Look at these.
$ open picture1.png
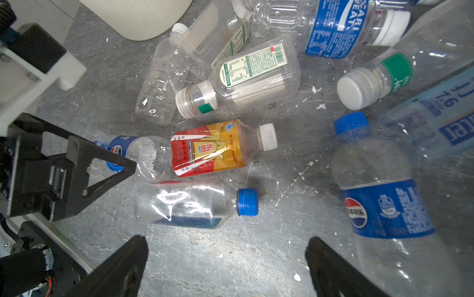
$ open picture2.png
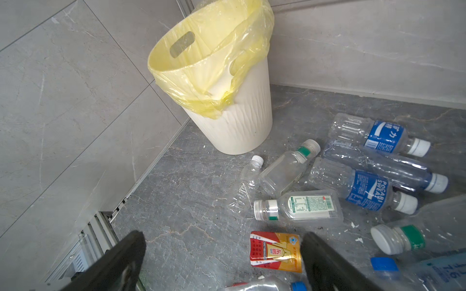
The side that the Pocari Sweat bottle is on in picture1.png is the right.
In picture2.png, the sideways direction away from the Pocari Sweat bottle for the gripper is left.
